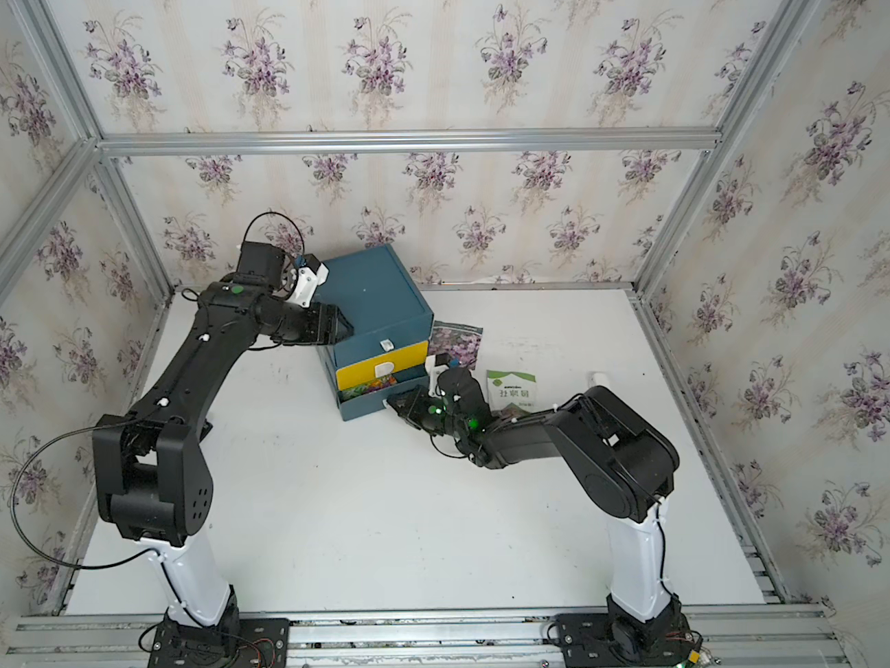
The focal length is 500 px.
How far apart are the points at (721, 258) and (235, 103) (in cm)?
99.6
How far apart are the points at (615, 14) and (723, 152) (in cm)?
35.5
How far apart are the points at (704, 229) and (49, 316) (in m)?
1.28
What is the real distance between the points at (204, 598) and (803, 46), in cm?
120.3
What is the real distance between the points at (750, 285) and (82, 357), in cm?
125.9
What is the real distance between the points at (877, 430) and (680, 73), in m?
0.66
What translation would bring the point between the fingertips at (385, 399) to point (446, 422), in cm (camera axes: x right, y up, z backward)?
10.2, -2.1, 12.9
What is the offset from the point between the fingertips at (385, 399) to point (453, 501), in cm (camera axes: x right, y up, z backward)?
12.2, -17.2, 7.3
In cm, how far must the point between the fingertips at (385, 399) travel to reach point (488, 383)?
22.6
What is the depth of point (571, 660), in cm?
73.2
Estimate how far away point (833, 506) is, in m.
0.77
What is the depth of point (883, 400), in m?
0.69
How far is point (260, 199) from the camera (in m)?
1.07
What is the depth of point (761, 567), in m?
0.84
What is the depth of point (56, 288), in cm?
88.4
